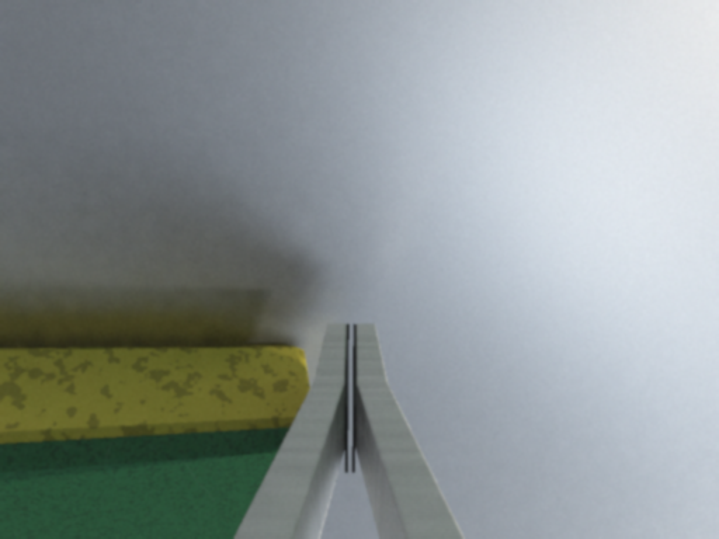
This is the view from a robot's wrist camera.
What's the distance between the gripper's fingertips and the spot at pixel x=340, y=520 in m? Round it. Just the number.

0.15

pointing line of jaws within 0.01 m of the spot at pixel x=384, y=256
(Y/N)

N.

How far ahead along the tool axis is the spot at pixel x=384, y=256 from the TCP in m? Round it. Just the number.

0.01

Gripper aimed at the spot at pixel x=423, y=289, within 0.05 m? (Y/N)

Y.

